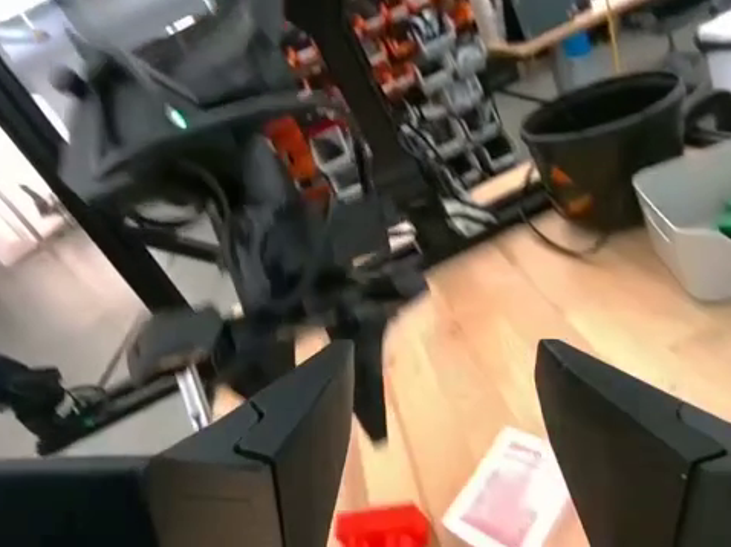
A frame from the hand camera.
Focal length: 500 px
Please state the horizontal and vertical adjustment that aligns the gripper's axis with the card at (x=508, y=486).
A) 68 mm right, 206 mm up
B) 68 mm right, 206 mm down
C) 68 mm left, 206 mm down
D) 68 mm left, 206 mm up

B

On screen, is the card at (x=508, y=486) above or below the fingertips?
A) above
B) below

B

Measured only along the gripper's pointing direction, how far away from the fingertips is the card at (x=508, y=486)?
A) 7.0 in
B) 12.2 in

A

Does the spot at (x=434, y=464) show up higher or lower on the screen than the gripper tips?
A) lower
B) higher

A

